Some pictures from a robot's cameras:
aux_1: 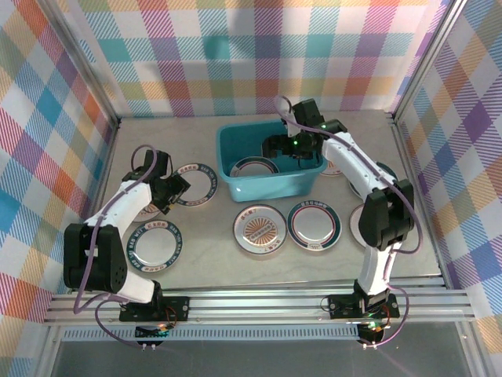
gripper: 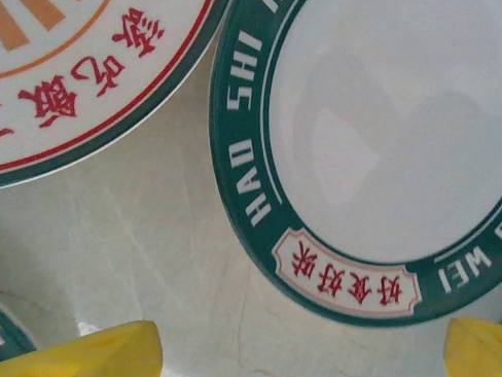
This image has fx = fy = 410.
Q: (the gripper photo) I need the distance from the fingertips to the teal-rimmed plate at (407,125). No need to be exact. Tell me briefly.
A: Around 0.11 metres, I'd say.
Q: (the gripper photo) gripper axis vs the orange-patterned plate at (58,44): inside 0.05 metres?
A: no
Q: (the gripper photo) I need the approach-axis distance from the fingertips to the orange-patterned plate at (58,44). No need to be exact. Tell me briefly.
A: About 0.06 metres, forward only.
